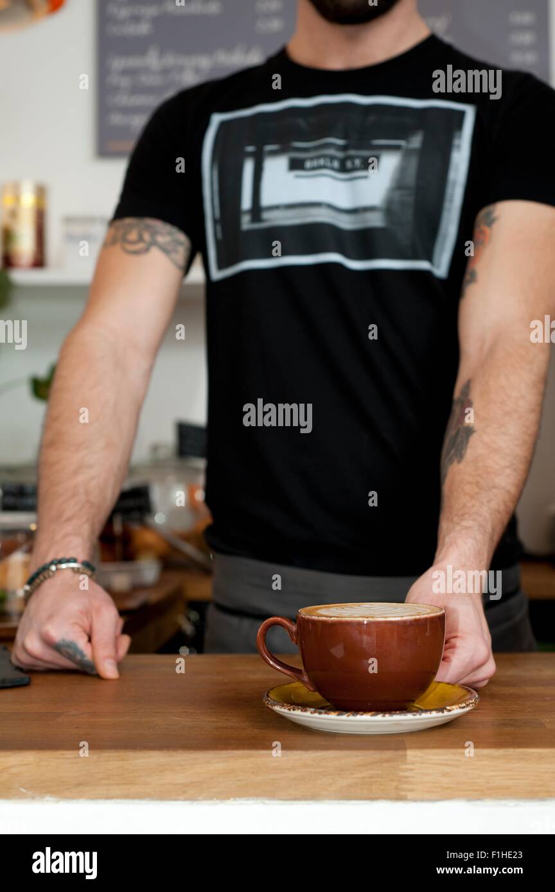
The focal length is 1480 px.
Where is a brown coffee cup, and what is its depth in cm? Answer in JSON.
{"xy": [363, 653], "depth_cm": 105.7}
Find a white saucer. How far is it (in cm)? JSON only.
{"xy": [371, 722], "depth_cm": 105.0}
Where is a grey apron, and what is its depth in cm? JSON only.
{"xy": [309, 588], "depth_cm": 153.5}
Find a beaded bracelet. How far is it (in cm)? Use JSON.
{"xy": [52, 568], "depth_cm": 136.5}
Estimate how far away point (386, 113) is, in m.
1.644
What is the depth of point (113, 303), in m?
1.624
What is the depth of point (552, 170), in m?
1.529
